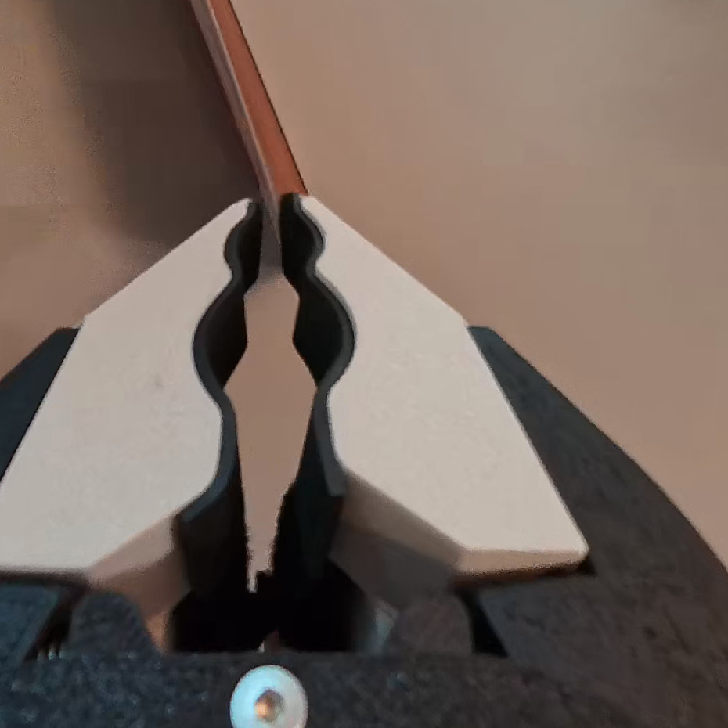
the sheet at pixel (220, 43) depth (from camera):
16.7 cm.
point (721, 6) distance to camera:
50.1 cm.
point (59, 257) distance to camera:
17.3 cm.
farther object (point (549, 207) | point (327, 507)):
Point (549, 207).
